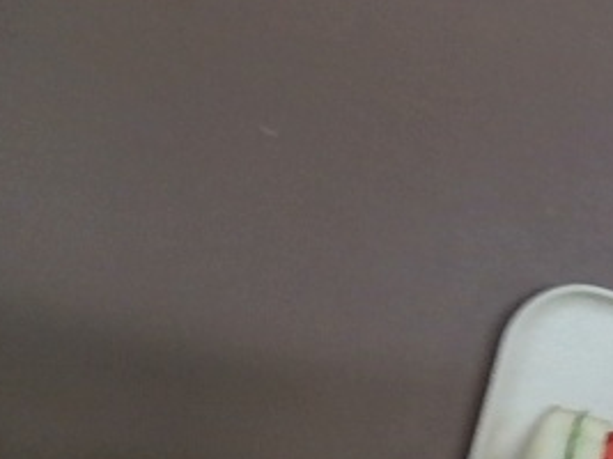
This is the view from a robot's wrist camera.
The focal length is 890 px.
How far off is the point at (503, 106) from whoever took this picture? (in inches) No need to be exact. 15
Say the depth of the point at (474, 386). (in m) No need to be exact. 0.38
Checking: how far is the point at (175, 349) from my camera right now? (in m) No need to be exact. 0.40
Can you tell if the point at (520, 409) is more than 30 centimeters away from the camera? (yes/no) Yes.
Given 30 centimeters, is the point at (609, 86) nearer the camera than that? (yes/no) No.
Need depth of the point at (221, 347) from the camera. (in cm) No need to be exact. 40
